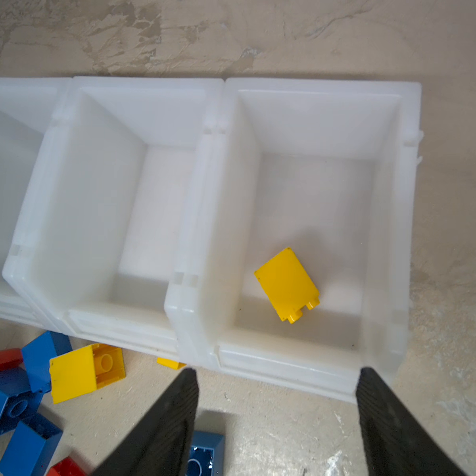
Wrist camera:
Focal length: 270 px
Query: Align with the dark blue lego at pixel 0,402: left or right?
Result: With the gripper as reference, the dark blue lego at pixel 0,402 sits to the left.
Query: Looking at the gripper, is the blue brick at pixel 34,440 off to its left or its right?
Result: To grasp the blue brick at pixel 34,440, the jaws have to slide left.
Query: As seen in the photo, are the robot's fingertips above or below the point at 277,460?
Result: In the photo, the robot's fingertips are above the point at 277,460.
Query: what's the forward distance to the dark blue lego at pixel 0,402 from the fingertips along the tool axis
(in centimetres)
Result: Along where the gripper points, the separation between its tips and the dark blue lego at pixel 0,402 is 7.7 centimetres.
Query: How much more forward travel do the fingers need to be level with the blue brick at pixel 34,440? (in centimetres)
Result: In the gripper's forward direction, the gap from the tips to the blue brick at pixel 34,440 measures 6.7 centimetres.
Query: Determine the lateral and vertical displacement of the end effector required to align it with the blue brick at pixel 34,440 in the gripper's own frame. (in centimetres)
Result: The sideways and vertical offset from the gripper's axis to the blue brick at pixel 34,440 is 20.0 centimetres to the left and 15.5 centimetres down.
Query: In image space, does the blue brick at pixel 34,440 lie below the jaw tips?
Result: Yes.
